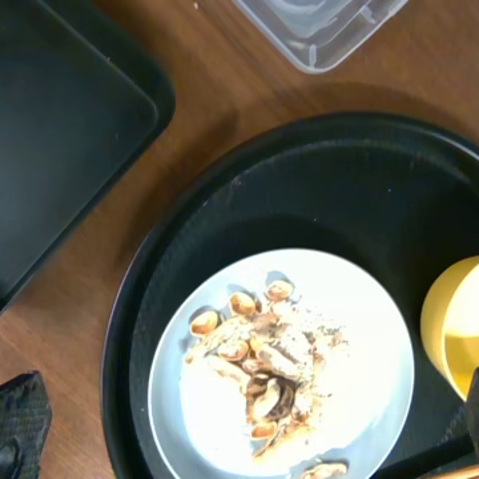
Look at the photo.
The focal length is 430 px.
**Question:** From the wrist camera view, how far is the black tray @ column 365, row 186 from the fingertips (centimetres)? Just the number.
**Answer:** 24.7

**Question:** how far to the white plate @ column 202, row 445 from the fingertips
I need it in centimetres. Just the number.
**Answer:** 23.4

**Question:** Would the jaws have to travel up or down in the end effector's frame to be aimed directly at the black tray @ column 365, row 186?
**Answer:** down

